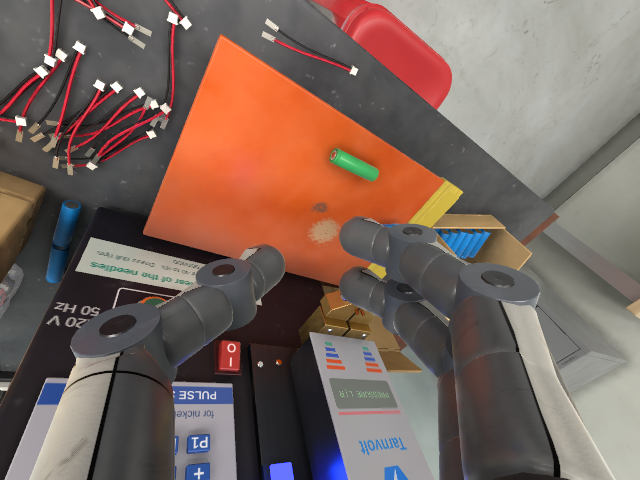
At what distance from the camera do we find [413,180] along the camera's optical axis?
1.058 ft

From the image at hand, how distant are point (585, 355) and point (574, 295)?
560 millimetres

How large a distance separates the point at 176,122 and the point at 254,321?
0.635ft

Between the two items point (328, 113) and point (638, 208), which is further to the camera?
point (638, 208)

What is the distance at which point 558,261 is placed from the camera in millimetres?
1538

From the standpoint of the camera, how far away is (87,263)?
9.35 inches

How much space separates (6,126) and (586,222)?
1.996 metres

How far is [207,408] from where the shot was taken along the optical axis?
0.675 feet

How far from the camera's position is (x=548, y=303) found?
118.5 cm

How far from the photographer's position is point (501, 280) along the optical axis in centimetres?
7.3

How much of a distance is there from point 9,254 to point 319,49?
0.308 m

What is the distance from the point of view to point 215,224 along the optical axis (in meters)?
0.294

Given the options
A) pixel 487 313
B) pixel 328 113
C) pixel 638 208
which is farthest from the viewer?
pixel 638 208

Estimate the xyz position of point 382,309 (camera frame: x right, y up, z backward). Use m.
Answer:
(0.024, -0.026, -0.115)

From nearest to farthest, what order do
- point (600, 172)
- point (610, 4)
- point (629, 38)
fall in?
point (610, 4) → point (629, 38) → point (600, 172)

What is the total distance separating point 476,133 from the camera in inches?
50.16

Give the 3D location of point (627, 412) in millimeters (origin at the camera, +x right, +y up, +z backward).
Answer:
(1224, -686, -1208)

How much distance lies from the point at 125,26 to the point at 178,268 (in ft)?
0.628

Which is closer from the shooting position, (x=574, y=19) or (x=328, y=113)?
(x=328, y=113)

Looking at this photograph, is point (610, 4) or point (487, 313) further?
point (610, 4)

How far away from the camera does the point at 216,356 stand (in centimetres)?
23.8

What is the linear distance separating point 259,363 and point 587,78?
66.68 inches

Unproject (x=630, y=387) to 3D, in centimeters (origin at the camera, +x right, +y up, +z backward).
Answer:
(124.8, -59.3, -122.0)
